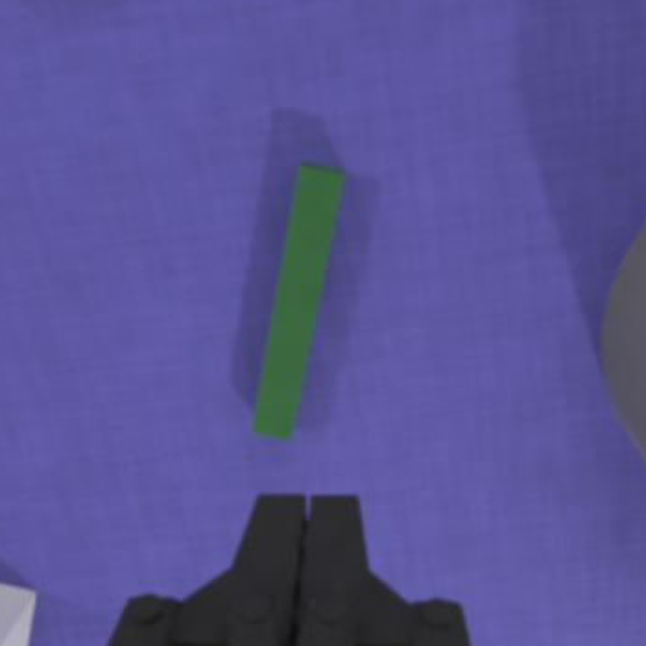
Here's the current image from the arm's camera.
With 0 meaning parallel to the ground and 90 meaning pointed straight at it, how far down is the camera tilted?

71 degrees.

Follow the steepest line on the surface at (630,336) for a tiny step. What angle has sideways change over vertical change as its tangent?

0 degrees.

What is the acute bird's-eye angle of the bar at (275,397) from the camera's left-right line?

79 degrees.

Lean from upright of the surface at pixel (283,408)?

90 degrees.

